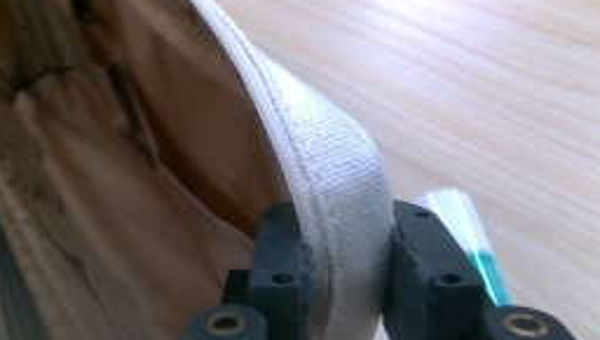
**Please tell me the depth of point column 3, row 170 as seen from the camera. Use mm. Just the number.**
209

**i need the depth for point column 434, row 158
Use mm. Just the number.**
217

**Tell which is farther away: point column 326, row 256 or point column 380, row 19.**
point column 380, row 19

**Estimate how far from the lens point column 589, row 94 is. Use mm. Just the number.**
236

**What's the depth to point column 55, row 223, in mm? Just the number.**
198

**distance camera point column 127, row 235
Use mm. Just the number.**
192

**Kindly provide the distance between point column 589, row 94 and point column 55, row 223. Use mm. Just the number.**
238

